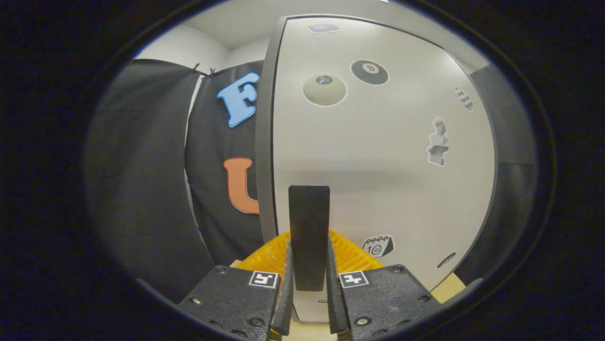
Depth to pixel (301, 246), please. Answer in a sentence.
Measured from the camera, pixel (301, 246) is 112 millimetres away.

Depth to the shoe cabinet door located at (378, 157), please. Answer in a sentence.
Measured from the camera, the shoe cabinet door located at (378, 157) is 132 millimetres away.

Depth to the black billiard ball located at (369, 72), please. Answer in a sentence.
Measured from the camera, the black billiard ball located at (369, 72) is 122 millimetres away.

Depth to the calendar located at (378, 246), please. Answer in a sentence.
Measured from the camera, the calendar located at (378, 246) is 143 millimetres away.

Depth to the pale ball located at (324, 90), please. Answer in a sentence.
Measured from the camera, the pale ball located at (324, 90) is 130 millimetres away.

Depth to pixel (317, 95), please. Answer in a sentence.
Measured from the camera, pixel (317, 95) is 131 millimetres away.

